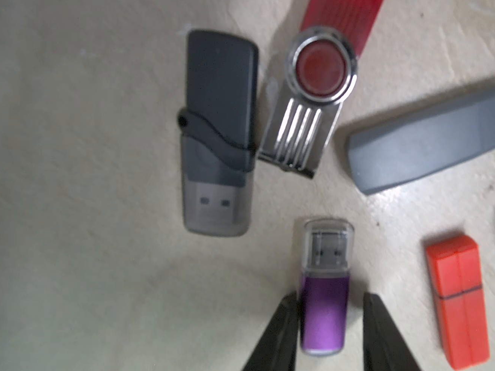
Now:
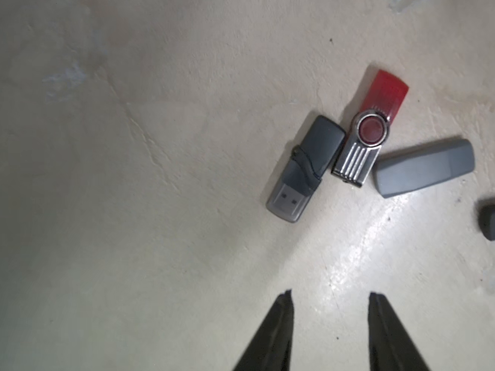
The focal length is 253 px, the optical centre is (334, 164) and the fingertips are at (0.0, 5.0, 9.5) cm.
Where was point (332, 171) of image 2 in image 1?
[259, 154]
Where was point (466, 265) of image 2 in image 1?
out of view
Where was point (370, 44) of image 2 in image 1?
out of view
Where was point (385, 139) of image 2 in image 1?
[352, 86]
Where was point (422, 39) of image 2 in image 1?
out of view
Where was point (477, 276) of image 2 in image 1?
out of view
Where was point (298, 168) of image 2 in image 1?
[202, 147]
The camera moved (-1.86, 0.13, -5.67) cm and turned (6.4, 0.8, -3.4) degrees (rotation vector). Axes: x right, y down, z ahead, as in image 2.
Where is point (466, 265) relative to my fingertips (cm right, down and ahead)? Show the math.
Same point in image 1: out of view, so can't triangulate
Depth: about 15.2 cm
Right of the camera: about 8.0 cm
Down from the camera: about 5.7 cm
Offset = (right, down, depth) - fingertips = (8.0, 5.7, 15.2) - (0.0, 5.0, 9.5) = (8.0, 0.7, 5.7) cm
Between the fingers? no
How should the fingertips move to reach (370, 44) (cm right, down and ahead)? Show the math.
Same point in image 1: out of view, so can't triangulate
Depth: about 12.2 cm
Right of the camera: about 1.7 cm
Down from the camera: about -5.4 cm
Offset = (right, down, depth) - fingertips = (1.7, -5.4, 12.2) - (0.0, 5.0, 9.5) = (1.7, -10.4, 2.7) cm
Between the fingers? no
